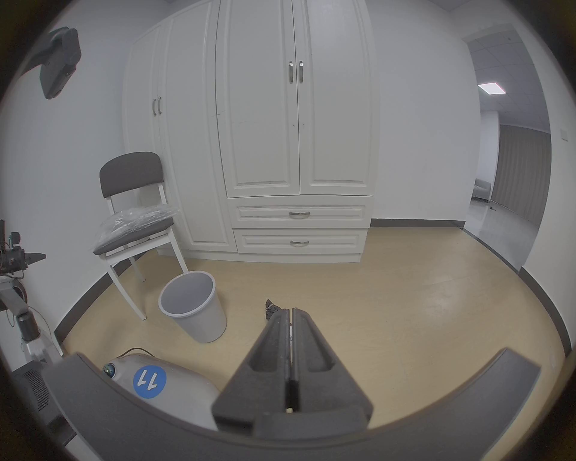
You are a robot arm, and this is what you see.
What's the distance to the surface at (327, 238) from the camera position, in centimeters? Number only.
89.1
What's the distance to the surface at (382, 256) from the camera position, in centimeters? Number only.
100.8
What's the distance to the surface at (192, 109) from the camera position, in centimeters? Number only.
60.3
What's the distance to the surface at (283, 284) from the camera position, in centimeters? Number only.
83.4
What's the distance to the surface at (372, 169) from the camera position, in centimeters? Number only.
69.6
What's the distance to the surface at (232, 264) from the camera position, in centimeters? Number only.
101.0
